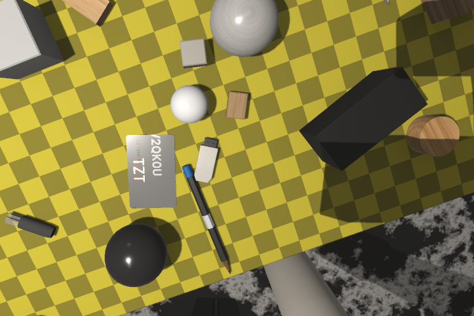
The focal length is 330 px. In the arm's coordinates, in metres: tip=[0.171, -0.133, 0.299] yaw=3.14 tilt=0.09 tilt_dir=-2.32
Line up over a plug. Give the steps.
Plug: at (206, 160)
Going straight down, the gripper lands at: (206, 166)
Offset right in the image: about 0.000 m
Offset up in the image: about 0.006 m
Image right, in the arm's axes = (cos(yaw), sin(yaw)) = (cos(3.14), sin(3.14)) = (-1.000, 0.002)
Image up, in the arm's axes = (-sin(yaw), cos(yaw)) = (-0.002, -1.000)
Move = offset right * image right + offset up * image up = 0.000 * (-1.000, 0.002) + 0.006 * (-0.002, -1.000) = (0.000, -0.006) m
New position = tip + move = (0.171, -0.133) + (0.000, -0.006) = (0.171, -0.139) m
Length of the move = sqrt(0.000^2 + (-0.006)^2) = 0.006 m
Lined up before moving (within 0.02 m)? 0.006 < 0.02, so yes
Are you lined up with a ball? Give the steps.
Ball: at (189, 104)
Going straight down, the gripper lands at: (206, 166)
Offset right in the image: about -0.018 m
Offset up in the image: about 0.069 m
Image right, in the arm's axes = (cos(yaw), sin(yaw)) = (cos(3.14), sin(3.14)) = (-1.000, 0.002)
Image up, in the arm's axes = (-sin(yaw), cos(yaw)) = (-0.002, -1.000)
Move = offset right * image right + offset up * image up = -0.018 * (-1.000, 0.002) + 0.069 * (-0.002, -1.000) = (0.018, -0.069) m
New position = tip + move = (0.171, -0.133) + (0.018, -0.069) = (0.189, -0.202) m
Length of the move = sqrt(0.018^2 + (-0.069)^2) = 0.071 m
Lined up (within 0.02 m)? 0.071 >= 0.02, so no
